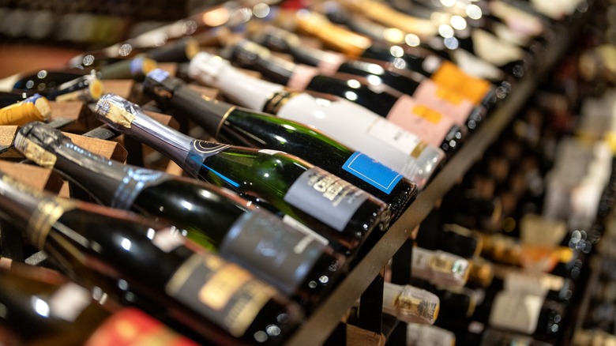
Is it the blue label at x=372, y=172 or the bottle label at x=220, y=291 that's closer to the camera? the bottle label
What's the camera's distance to the gold foil neck wrap at x=46, y=220? Maybe 29.7 inches.
